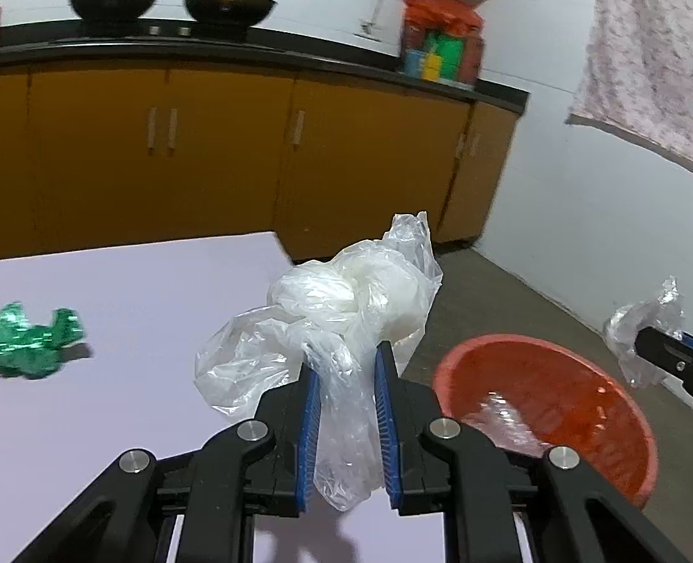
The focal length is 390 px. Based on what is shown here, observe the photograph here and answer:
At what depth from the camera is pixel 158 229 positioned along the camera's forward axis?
103.8 cm

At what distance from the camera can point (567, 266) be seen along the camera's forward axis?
1555 millimetres

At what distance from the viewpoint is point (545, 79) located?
1.448 metres

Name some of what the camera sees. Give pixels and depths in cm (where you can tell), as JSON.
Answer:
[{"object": "pale purple table", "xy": [33, 478]}, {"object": "crumpled green bag", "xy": [28, 343], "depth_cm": 23.8}, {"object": "red basin", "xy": [602, 415], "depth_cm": 39.5}, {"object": "knotted white plastic bag", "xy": [343, 314], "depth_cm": 12.6}]

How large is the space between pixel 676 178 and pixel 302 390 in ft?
5.403

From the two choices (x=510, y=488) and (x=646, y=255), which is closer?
(x=510, y=488)

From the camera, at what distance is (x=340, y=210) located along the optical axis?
136.8 centimetres

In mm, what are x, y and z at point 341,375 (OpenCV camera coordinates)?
(-1, 27, 112)

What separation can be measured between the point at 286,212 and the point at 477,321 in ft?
2.619

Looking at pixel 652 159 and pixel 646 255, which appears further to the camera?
pixel 646 255

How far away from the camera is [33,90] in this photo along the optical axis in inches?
24.86

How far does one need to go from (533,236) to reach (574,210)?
0.256 metres

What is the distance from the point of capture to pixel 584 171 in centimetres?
140.1

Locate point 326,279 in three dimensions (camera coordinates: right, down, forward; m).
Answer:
(-0.007, -0.001, 0.137)

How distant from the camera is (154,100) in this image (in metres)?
0.838

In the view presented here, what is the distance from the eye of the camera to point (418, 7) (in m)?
1.514

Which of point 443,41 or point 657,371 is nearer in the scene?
point 657,371

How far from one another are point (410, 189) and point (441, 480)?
149.6 cm
